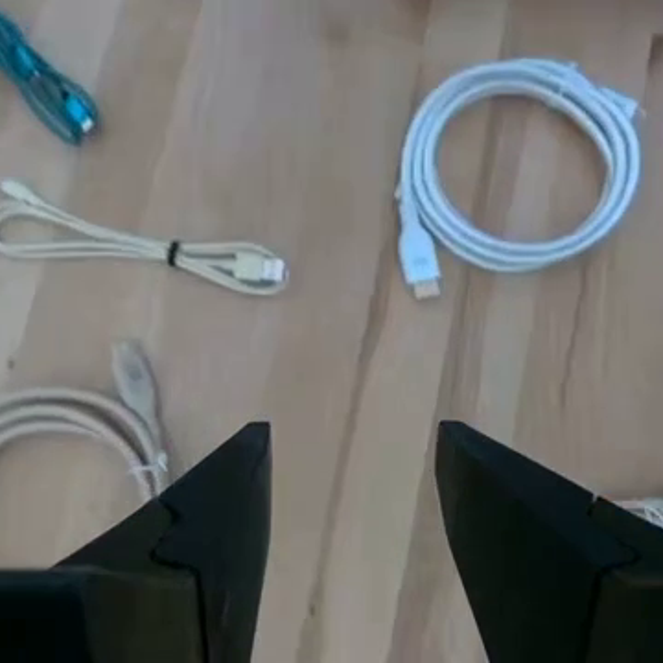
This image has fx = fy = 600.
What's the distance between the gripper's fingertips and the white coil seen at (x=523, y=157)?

30.7 centimeters away.

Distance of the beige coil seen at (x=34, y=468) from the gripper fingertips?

Estimated at 26.7 centimeters.

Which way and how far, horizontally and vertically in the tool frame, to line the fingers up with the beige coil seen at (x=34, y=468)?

The gripper should go 15.3 centimeters left and 12.1 centimeters down.

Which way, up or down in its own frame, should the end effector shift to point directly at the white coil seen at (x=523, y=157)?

To aim directly at the white coil seen at (x=523, y=157), the end effector must shift, in its own frame, up.

